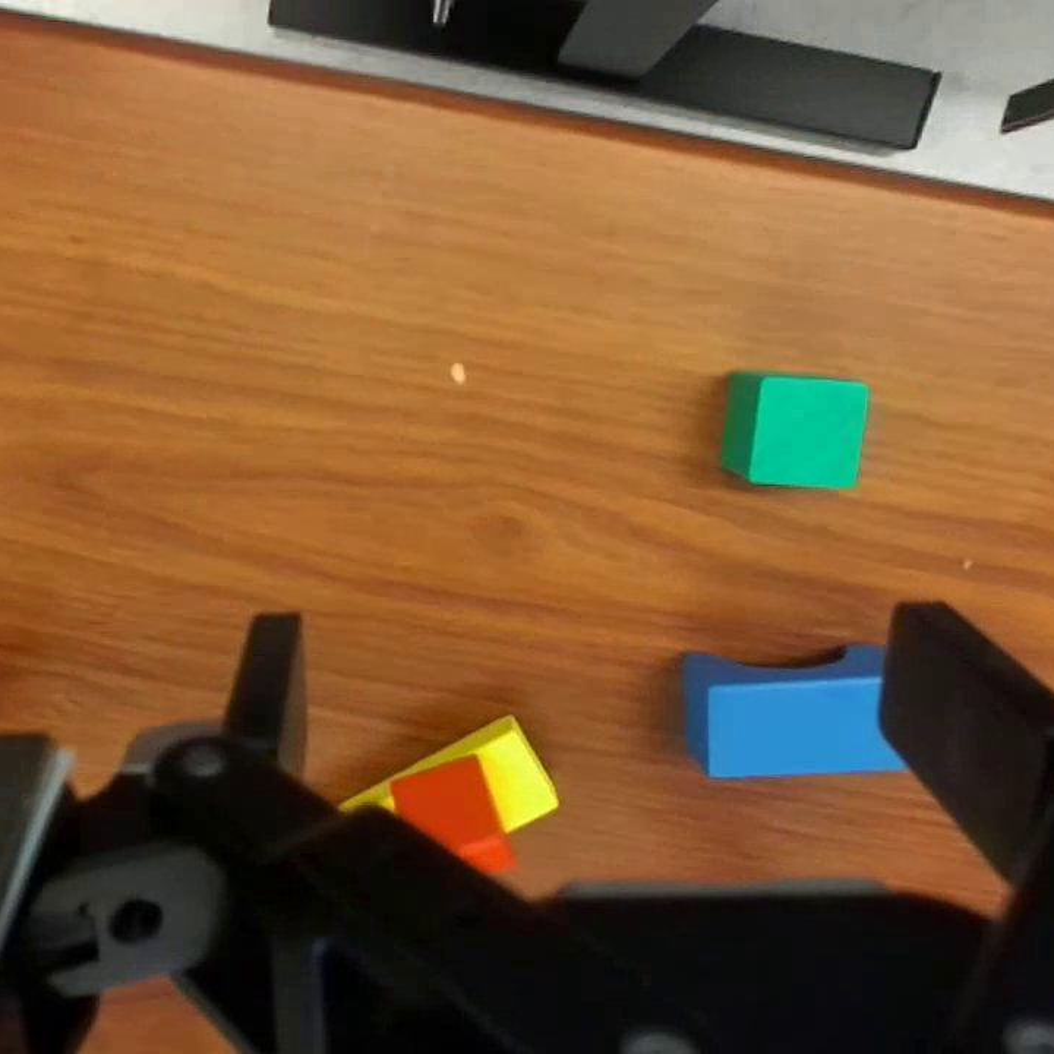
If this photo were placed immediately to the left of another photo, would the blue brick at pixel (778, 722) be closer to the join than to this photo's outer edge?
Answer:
yes
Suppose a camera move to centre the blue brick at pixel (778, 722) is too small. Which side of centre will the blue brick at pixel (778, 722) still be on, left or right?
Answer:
right
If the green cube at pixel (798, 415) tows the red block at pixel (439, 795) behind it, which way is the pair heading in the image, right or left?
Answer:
right
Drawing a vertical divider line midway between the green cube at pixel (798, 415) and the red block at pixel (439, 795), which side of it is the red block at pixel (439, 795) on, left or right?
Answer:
left
